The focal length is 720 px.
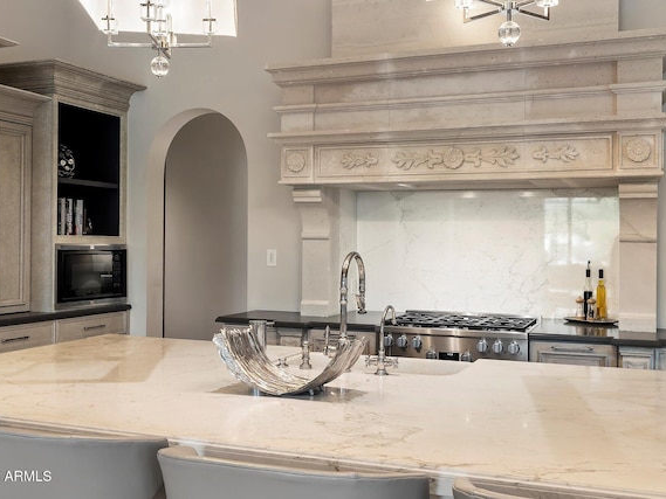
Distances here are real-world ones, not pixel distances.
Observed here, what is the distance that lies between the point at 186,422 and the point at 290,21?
3621mm

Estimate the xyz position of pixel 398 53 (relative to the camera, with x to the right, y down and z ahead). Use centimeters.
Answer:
(36, -108, 395)

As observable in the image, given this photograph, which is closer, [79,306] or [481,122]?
[481,122]

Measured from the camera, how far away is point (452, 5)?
4218 mm

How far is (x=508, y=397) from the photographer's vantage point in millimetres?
1948

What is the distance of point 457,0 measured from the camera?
2.10 metres

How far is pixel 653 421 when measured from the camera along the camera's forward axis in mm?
1698

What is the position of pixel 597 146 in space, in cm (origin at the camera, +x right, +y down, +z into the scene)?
(132, -51, 359)

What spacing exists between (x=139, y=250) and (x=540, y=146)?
2913 mm

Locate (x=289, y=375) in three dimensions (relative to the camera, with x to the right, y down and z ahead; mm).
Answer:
(-132, 384, 2195)

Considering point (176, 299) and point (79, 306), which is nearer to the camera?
point (79, 306)

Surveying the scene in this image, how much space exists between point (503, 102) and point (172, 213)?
370 cm

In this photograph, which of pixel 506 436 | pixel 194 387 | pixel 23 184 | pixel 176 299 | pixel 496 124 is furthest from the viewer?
pixel 176 299

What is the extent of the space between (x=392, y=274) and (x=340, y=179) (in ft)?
2.76

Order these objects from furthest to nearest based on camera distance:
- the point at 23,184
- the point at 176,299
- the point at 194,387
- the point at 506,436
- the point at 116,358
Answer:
1. the point at 176,299
2. the point at 23,184
3. the point at 116,358
4. the point at 194,387
5. the point at 506,436

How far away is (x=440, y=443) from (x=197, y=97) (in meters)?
4.01

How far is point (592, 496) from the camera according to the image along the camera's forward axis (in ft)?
4.04

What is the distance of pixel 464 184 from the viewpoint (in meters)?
4.10

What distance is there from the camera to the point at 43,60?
4.35m

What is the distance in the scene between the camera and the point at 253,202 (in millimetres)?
4894

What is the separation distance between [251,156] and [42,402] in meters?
3.16

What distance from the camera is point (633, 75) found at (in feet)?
11.6

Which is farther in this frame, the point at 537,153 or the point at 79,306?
the point at 79,306
